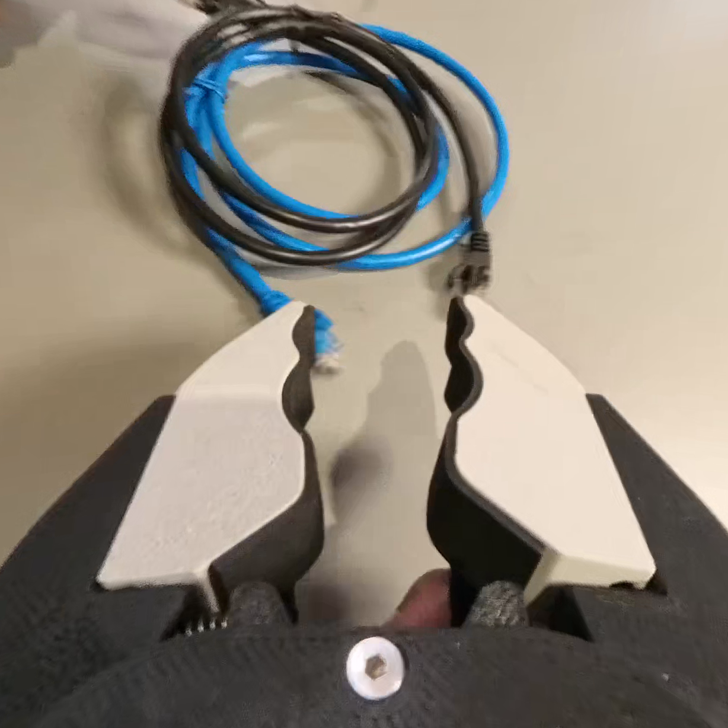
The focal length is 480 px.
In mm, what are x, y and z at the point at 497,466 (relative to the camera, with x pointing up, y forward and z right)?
(-16, 78, 22)

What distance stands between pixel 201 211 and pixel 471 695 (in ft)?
0.55

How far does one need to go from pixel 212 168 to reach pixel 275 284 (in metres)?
0.05

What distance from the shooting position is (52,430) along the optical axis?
6.56 inches

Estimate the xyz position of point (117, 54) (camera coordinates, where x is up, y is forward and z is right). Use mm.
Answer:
(150, 228, -118)

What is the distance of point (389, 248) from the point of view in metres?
0.20

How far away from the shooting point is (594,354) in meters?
0.19

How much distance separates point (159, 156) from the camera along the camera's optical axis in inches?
8.25

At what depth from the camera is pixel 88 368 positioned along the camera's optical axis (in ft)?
0.57

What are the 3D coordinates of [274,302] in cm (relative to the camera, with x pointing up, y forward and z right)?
(2.4, 17.9, -3.3)

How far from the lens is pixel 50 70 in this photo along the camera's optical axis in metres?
0.22

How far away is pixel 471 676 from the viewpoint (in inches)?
2.00

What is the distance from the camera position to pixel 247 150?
0.706 feet

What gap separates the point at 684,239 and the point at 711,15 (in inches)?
7.64

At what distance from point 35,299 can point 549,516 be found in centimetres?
19.1

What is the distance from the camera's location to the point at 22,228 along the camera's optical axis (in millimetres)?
191
